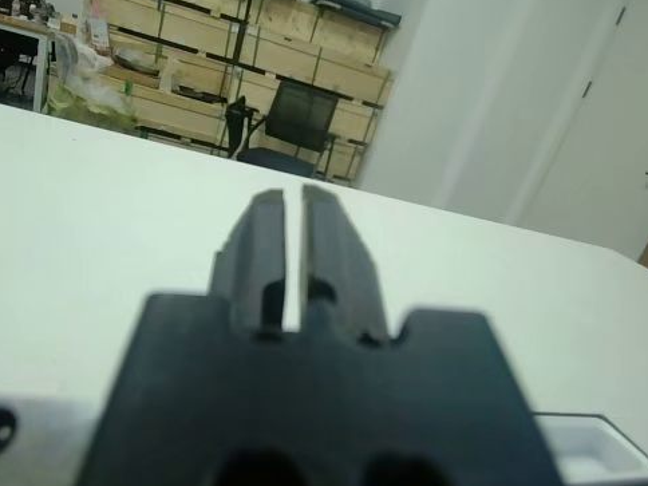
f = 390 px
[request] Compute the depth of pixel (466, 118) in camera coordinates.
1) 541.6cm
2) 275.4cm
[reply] 2
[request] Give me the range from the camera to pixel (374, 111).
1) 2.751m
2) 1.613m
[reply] 1
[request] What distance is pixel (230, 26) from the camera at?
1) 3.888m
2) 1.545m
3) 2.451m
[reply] 3
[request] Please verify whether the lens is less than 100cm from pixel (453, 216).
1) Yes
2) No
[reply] 1
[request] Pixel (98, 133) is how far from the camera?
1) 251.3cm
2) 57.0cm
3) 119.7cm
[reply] 2
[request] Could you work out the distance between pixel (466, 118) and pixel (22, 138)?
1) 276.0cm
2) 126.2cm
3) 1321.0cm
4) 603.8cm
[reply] 1
